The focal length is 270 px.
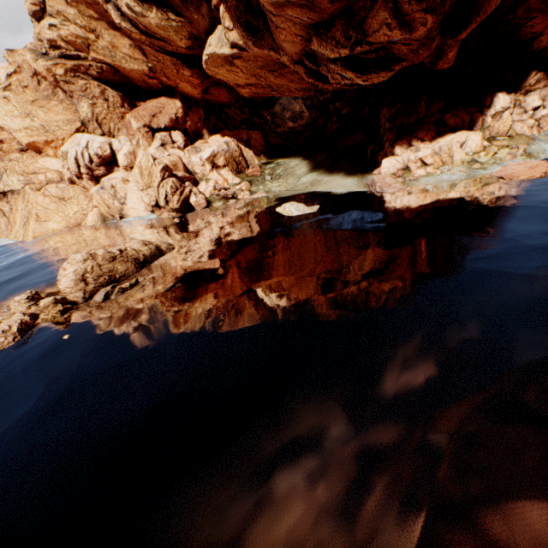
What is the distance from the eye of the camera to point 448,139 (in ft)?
98.0

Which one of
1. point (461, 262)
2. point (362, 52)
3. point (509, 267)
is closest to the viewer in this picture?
point (509, 267)

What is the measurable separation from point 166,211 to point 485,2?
37968 millimetres

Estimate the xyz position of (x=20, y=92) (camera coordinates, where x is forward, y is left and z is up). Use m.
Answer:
(47.88, 44.36, 31.79)

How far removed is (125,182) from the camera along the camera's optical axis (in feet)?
140

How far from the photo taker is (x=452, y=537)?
5.02 m

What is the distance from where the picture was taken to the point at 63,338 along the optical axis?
14.1m

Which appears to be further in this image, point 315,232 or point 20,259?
point 20,259

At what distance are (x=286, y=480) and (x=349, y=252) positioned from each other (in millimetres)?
12821

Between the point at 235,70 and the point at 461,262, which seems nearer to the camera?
the point at 461,262

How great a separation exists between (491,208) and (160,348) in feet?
72.9

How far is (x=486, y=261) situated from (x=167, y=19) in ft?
132

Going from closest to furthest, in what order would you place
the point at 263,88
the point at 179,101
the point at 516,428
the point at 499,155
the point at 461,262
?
1. the point at 516,428
2. the point at 461,262
3. the point at 499,155
4. the point at 263,88
5. the point at 179,101

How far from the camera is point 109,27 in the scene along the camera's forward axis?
126 ft

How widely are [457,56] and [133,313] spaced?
155ft

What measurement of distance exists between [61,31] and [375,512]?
6220 cm

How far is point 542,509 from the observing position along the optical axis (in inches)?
201

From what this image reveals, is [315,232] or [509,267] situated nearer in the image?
[509,267]

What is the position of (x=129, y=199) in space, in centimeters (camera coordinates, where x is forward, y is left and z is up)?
(4291, 2259, 1160)

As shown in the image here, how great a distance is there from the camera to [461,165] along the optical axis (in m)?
28.4

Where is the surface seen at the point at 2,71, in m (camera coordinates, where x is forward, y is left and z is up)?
(72.56, 72.00, 53.63)

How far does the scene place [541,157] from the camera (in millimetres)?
27703

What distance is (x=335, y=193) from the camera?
31531 mm
